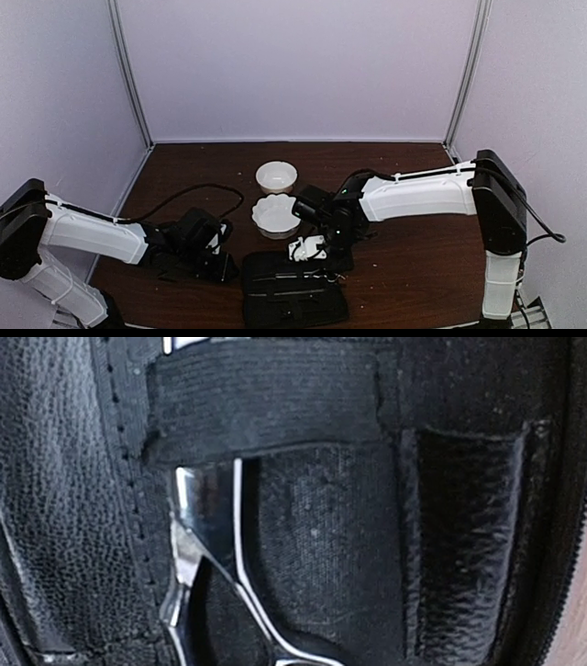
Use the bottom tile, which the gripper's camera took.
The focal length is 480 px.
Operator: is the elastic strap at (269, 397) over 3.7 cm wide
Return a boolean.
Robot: false
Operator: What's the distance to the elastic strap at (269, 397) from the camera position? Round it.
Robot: roughly 8 cm
